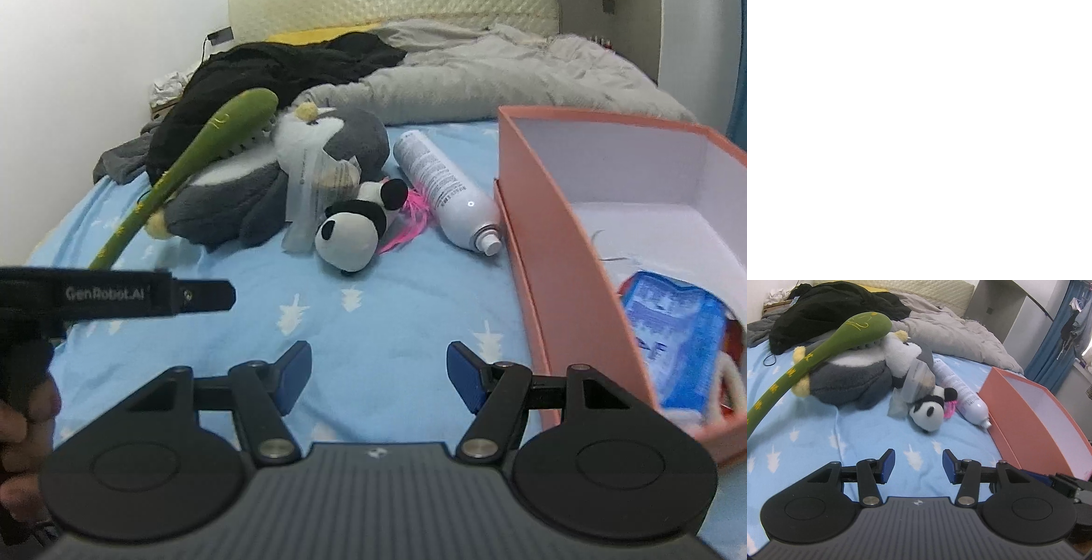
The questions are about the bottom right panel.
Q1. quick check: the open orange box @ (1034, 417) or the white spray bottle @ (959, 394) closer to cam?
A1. The open orange box

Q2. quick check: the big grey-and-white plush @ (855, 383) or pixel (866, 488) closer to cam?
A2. Pixel (866, 488)

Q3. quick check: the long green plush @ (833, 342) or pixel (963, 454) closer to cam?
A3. The long green plush @ (833, 342)

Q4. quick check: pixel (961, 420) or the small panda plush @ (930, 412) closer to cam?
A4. The small panda plush @ (930, 412)

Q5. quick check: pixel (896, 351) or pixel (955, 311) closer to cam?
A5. Pixel (896, 351)

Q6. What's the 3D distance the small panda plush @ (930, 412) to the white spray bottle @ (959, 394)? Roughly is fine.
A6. 12 centimeters

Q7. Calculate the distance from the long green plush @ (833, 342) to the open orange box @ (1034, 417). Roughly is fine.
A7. 37 centimeters

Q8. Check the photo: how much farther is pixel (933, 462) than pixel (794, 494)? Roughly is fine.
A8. 20 centimeters

